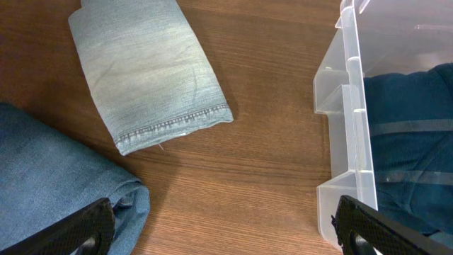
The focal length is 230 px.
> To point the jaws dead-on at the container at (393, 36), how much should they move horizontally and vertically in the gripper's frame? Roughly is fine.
20cm to the right, 5cm up
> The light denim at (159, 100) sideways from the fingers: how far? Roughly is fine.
9cm to the left
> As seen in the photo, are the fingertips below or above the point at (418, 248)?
above
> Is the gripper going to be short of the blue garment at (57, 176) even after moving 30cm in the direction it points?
no
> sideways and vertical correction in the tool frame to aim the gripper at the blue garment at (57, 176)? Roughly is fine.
18cm to the left, 8cm down
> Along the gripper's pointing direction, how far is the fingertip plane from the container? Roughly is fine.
around 23cm
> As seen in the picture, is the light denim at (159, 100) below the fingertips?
no
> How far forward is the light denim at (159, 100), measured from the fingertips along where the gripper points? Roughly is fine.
around 21cm
